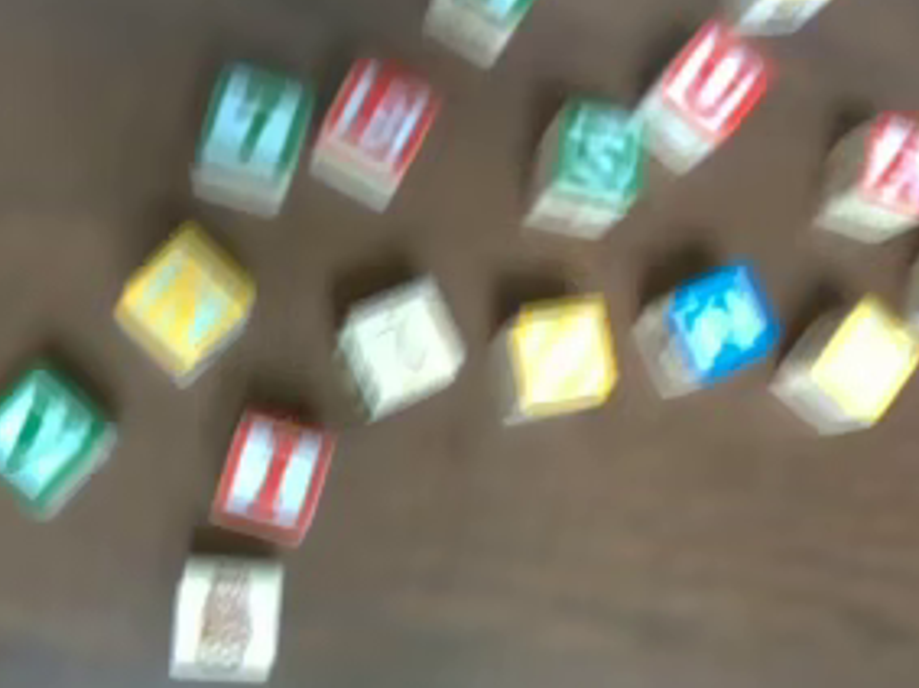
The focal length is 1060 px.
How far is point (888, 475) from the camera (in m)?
0.39
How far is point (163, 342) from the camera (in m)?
0.33
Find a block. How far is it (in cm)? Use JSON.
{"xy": [183, 306], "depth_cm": 32.6}
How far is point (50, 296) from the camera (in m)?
0.35
